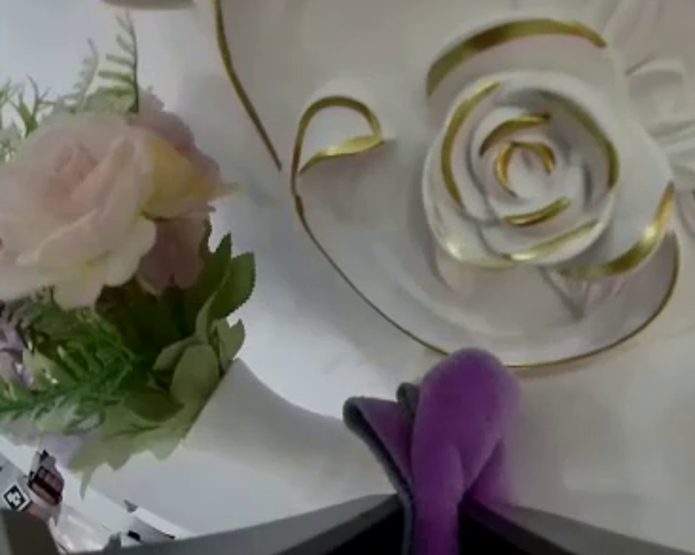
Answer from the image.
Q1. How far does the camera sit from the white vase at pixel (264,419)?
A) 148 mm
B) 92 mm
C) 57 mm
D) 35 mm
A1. A)

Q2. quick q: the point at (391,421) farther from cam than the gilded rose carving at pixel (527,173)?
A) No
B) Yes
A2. B)

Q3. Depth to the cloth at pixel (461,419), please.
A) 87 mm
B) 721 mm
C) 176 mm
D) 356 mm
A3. A)

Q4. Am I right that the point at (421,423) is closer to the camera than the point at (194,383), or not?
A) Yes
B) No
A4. A)

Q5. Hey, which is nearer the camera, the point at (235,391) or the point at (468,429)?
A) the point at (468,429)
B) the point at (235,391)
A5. A)

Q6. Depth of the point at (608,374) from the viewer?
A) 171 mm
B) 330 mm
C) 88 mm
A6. C)

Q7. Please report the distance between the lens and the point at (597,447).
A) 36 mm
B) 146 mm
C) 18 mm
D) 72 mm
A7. D)

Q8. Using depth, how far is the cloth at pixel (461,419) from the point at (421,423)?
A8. 15 mm

